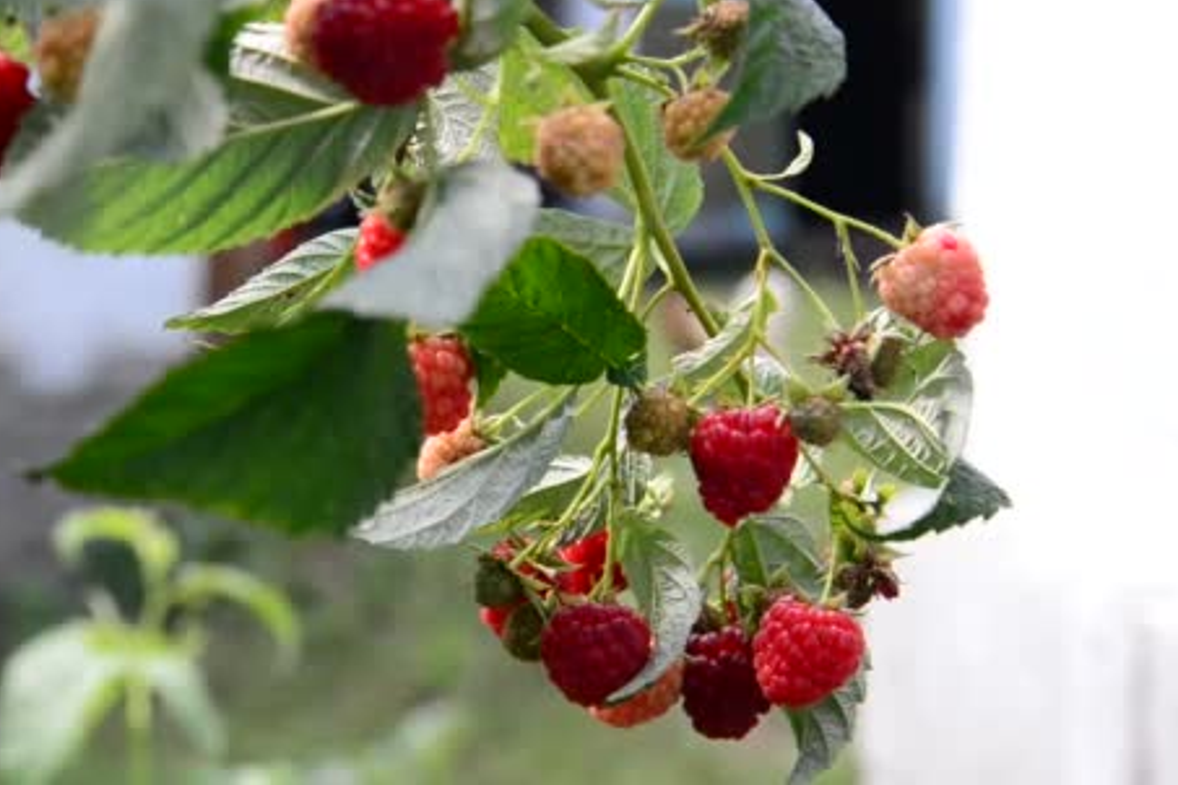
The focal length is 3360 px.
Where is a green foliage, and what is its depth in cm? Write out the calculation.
Pixel: (269, 427)
Edges: (48, 474), (414, 398)
Size in pixels = √((414 − 48)² + (474 − 398)²) = 374 px
Physical size ≈ 5.0 cm
Depth = focal length × physical size / size in pixels = 3360 × 5.0 / 374 = 44.9 cm
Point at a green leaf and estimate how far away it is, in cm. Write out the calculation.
Pixel: (230, 178)
Edges: (48, 235), (412, 120)
Size in pixels = √((412 − 48)² + (235 − 120)²) = 382 px
Physical size ≈ 5.8 cm
Depth = focal length × physical size / size in pixels = 3360 × 5.8 / 382 = 51.0 cm
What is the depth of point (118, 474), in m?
0.44
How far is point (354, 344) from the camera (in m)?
0.45
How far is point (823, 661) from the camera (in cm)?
55.3
